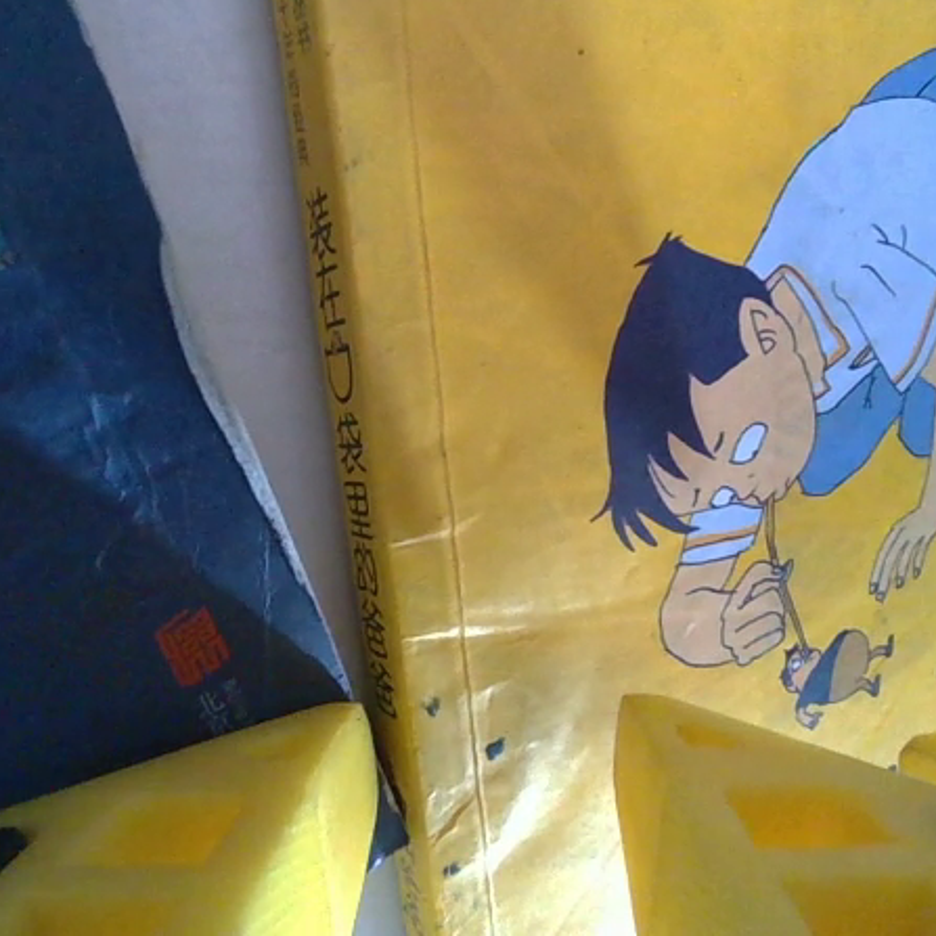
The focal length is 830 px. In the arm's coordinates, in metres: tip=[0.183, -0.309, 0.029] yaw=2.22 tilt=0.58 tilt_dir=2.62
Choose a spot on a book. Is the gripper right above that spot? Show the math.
Book: at (723, 281)
Spot straight below the gripper: (480, 735)
Error right in the picture: about 0.034 m
Error up in the picture: about 0.050 m
Picture right, in the arm's axes = (cos(yaw), sin(yaw)) = (cos(2.22), sin(2.22)) = (-0.605, 0.797)
Picture up, in the arm's axes = (-sin(yaw), cos(yaw)) = (-0.797, -0.605)
Move = error right * picture right + error up * picture up = 0.034 * (-0.605, 0.797) + 0.050 * (-0.797, -0.605) = (-0.060, -0.003) m
New position = tip + move = (0.183, -0.309) + (-0.060, -0.003) = (0.123, -0.312) m
Length of the move = sqrt((-0.060)^2 + (-0.003)^2) = 0.060 m
Lined up (within 0.02 m)? 0.060 >= 0.02, so no
